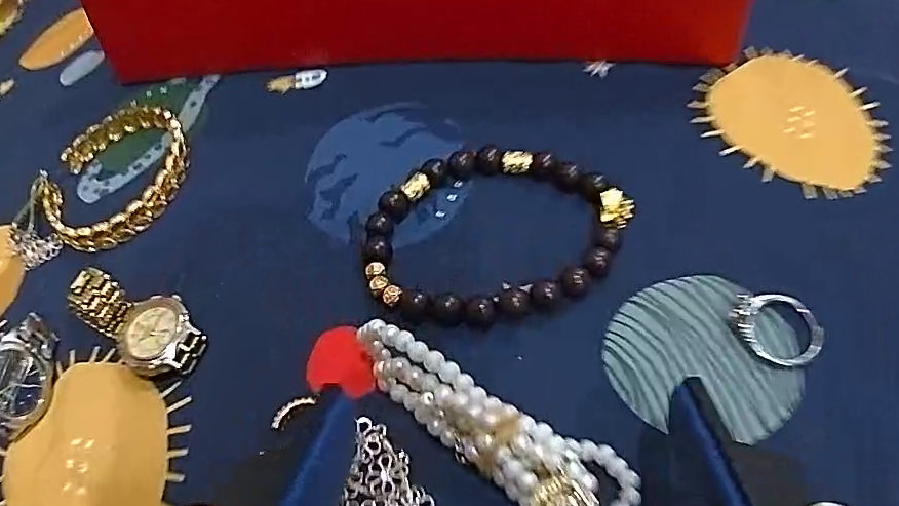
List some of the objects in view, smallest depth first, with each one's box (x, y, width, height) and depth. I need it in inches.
- gold wristwatch: [68, 267, 139, 111], 5.7 in
- silver ring: [728, 294, 96, 74], 6.0 in
- gold bracelet: [32, 105, 156, 147], 6.7 in

